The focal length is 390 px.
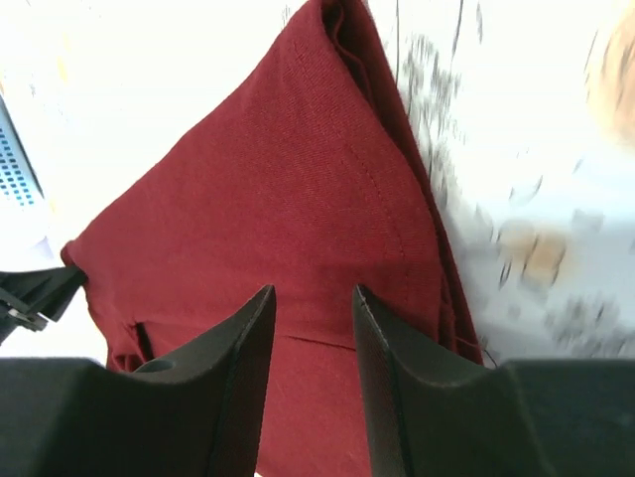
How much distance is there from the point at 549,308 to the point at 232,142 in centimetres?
13.6

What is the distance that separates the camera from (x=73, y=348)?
85.9cm

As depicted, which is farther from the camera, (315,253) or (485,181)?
(315,253)

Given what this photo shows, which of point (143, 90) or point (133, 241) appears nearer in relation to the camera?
point (143, 90)

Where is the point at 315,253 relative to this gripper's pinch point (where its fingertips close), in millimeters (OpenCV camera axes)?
(0, -15, 7)

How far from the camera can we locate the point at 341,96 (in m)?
0.120

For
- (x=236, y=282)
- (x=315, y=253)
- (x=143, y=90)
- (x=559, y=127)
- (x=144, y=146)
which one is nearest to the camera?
(x=559, y=127)

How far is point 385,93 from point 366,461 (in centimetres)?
16.5

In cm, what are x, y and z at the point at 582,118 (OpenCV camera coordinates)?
(5.7, -2.7, 8.3)

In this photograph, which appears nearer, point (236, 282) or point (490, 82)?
point (490, 82)

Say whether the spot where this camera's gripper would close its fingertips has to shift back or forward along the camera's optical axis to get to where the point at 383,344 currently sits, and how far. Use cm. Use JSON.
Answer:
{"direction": "back", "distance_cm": 6.1}

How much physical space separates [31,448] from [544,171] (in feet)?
0.340

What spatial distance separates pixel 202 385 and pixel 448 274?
3.38 inches

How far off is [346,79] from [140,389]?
0.102 meters

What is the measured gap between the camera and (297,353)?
0.649 ft

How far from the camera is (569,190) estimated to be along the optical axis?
0.294 feet

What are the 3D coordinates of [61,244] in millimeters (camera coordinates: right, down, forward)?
(-466, 3, 700)

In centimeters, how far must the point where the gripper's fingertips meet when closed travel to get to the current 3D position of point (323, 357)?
4.7

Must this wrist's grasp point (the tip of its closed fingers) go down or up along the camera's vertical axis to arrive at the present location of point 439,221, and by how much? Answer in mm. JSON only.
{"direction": "up", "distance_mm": 26}

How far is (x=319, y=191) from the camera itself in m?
0.142

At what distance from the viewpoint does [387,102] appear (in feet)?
0.380

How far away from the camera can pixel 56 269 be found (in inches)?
21.33

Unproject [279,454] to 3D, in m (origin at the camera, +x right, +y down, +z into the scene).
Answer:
(-0.026, 0.142, 0.261)

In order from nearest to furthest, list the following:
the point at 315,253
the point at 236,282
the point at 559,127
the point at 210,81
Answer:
the point at 559,127 < the point at 315,253 < the point at 210,81 < the point at 236,282

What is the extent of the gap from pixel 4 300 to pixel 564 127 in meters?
0.613

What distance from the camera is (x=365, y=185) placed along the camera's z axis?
4.95 inches

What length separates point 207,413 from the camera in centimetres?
6.1
